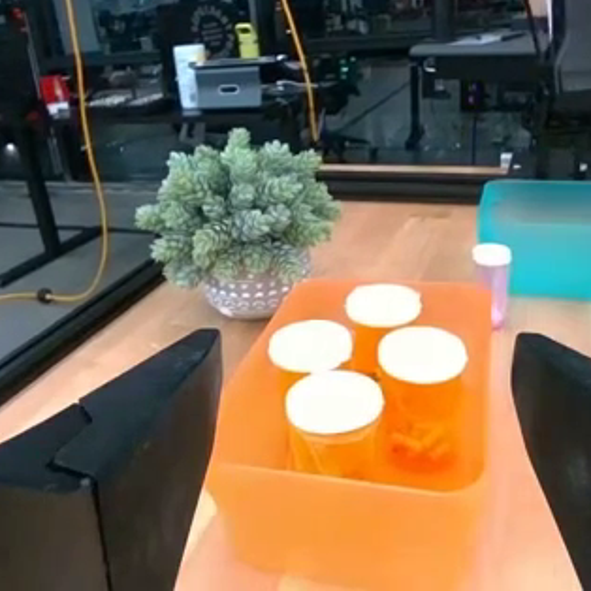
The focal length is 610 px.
the white cap at (334, 399) how wide
(in millimetres) Just the number.
45
closer one? the white cap at (334, 399) / the orange bin
orange bin
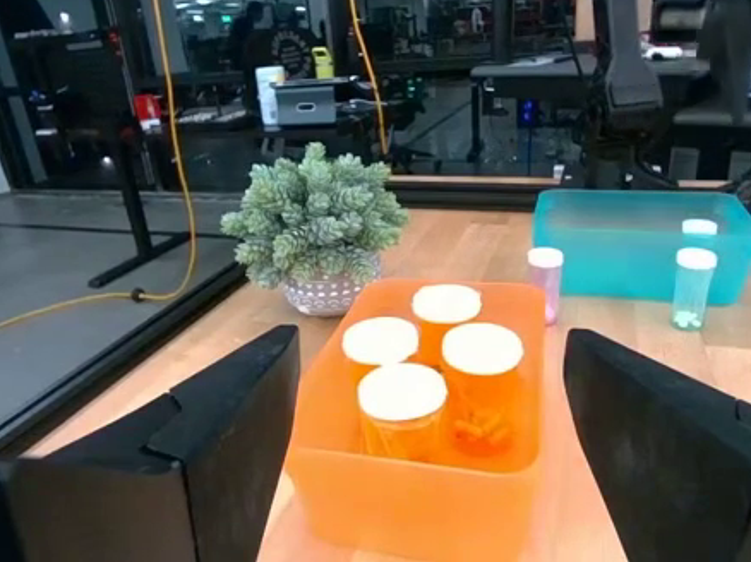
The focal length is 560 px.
closer one? the white cap at (402, 389) / the orange bin
orange bin
